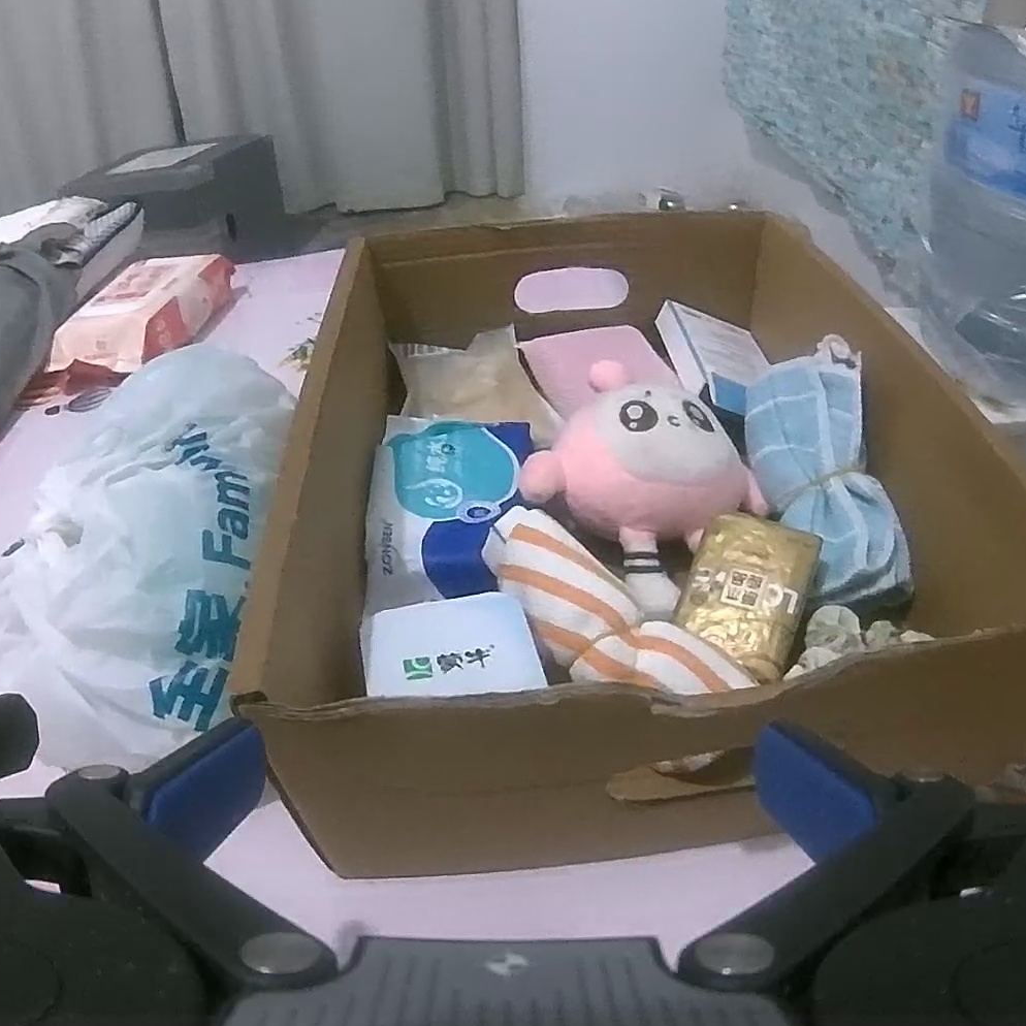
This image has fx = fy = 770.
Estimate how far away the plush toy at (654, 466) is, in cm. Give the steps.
Real span ≈ 8.8 cm
Opposite edges: (592, 529), (709, 411)
Apparent span = √((709 - 592)² + (529 - 411)²) = 166 px
Distance from the camera = focal length · real span / apparent span = 770 · 8.8 / 166 = 40.8 cm
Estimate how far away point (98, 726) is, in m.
0.296
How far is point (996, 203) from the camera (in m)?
0.550
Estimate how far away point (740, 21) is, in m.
1.492
